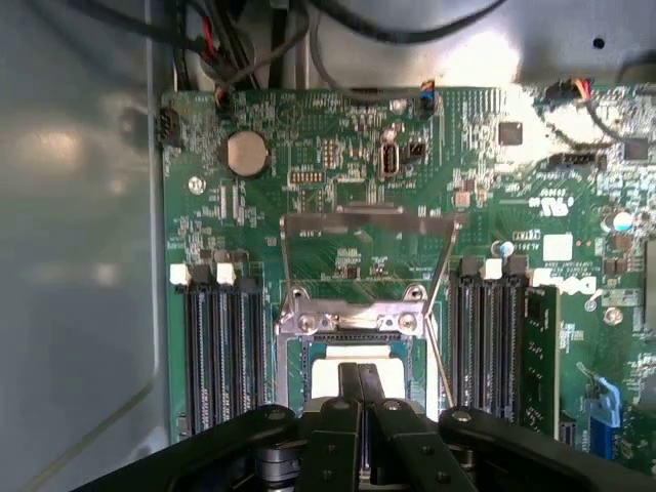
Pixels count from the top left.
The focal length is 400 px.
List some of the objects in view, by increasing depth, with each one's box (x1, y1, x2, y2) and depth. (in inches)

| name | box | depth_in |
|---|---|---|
| green motherboard | [159, 86, 656, 475] | 6.5 |
| black RAM slot | [497, 276, 526, 422] | 7.2 |
| black RAM slot | [477, 282, 501, 413] | 7.3 |
| black RAM slot | [450, 276, 478, 406] | 7.3 |
| metal CPU socket bracket | [275, 204, 465, 406] | 7.3 |
| black RAM slot | [184, 287, 215, 435] | 7.4 |
| black RAM slot | [209, 292, 227, 423] | 7.4 |
| black RAM slot | [248, 292, 268, 408] | 7.5 |
| black RAM slot | [231, 292, 247, 418] | 7.5 |

